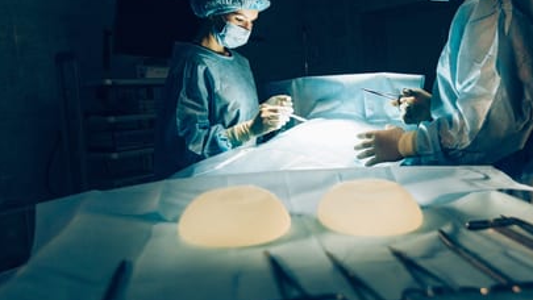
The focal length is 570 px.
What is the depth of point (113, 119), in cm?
278.3
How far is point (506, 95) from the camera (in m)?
1.343
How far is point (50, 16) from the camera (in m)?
3.009
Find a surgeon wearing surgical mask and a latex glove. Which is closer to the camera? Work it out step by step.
Surgeon wearing surgical mask: at (215, 75), depth ≈ 215.9 cm
Latex glove: at (386, 145), depth ≈ 151.9 cm
Comparison: 151.9 < 215.9
Answer: latex glove
